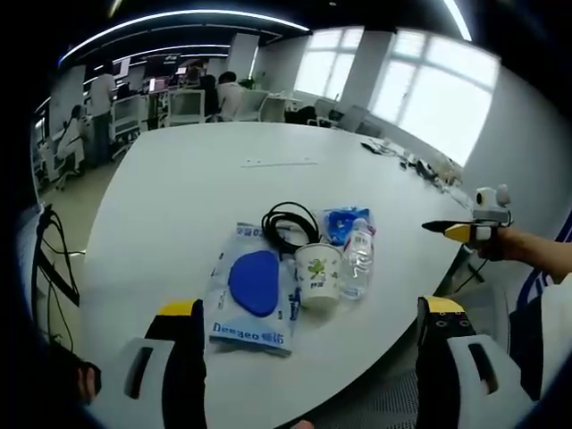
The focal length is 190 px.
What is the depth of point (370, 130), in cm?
226.6
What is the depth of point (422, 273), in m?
0.376
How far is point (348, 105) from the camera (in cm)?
277.2
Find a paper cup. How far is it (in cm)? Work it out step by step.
Location: (318, 261)
Edge pixels: (297, 276), (339, 276)
Size in the image = 339 − 297 = 42 px
Physical size ≈ 5.9 cm
Depth = focal length × physical size / size in the image = 190 × 5.9 / 42 = 26.7 cm
